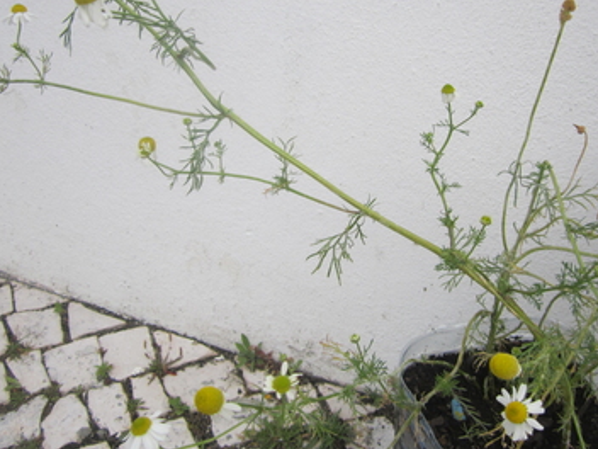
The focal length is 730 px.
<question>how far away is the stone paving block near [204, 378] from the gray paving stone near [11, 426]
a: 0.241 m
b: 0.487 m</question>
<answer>a</answer>
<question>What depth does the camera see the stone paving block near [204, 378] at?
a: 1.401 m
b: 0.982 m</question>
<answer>b</answer>
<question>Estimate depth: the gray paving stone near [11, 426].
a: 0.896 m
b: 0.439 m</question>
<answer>a</answer>
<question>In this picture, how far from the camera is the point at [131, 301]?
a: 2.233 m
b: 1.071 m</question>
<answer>b</answer>
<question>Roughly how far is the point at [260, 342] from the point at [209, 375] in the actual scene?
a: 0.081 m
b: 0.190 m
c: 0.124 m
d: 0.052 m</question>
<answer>a</answer>
